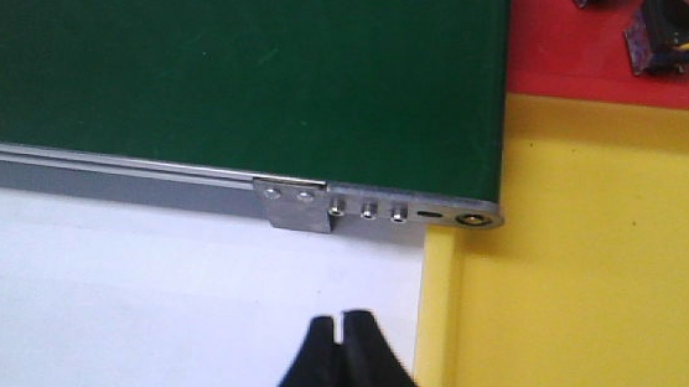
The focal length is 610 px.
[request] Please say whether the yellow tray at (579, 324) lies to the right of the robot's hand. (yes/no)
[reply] Yes
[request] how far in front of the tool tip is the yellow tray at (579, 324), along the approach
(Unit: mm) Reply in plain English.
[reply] The approach-axis offset between the TCP and the yellow tray at (579, 324) is 172mm.
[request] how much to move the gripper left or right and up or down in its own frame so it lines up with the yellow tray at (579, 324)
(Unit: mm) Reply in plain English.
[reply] In gripper coordinates, pointing the fingers straight at the yellow tray at (579, 324) calls for a shift of 119mm right and 99mm down.
